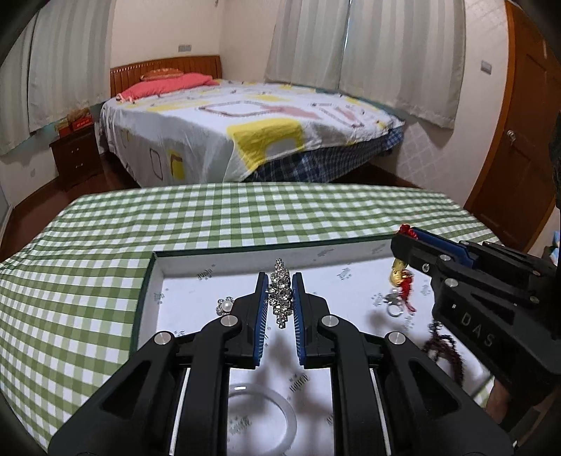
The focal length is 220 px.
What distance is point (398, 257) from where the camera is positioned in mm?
136

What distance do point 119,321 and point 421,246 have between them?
262mm

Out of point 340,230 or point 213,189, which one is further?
point 213,189

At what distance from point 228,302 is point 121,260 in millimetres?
152

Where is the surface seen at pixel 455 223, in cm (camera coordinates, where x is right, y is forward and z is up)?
(35.9, 33.6, 0.5)

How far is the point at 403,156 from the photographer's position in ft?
4.58

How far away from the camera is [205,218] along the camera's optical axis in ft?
1.02

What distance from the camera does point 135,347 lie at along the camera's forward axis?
0.374ft

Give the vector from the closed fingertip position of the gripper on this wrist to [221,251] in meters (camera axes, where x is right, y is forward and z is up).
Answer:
(-0.057, 0.069, 0.011)

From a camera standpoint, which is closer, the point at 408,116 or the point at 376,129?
the point at 376,129

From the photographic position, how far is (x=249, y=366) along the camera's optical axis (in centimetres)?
6.1

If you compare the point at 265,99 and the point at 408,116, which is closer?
the point at 265,99

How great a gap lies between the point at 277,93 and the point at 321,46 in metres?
0.77

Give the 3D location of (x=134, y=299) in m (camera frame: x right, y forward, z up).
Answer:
(-0.150, 0.175, -0.075)

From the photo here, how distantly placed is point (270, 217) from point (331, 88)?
1609 millimetres

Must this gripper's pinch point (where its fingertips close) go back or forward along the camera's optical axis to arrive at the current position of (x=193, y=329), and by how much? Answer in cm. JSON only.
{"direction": "forward", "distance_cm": 3.3}

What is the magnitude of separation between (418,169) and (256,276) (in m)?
1.64

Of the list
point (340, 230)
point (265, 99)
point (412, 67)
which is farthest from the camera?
point (412, 67)

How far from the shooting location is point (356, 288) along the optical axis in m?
0.21

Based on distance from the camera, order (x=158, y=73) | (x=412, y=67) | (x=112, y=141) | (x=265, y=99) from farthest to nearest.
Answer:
(x=158, y=73) > (x=112, y=141) > (x=412, y=67) > (x=265, y=99)

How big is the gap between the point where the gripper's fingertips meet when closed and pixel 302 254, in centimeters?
9.2

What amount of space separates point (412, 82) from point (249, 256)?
5.232 ft

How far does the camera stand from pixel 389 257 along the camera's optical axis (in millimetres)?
248

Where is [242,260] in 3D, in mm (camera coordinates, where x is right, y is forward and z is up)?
(-37, 209, -34)

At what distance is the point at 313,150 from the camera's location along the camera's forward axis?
56.3cm

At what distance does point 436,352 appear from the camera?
146mm

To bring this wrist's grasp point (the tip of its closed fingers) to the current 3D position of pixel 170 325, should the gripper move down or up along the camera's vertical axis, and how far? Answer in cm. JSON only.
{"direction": "down", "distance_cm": 5.5}
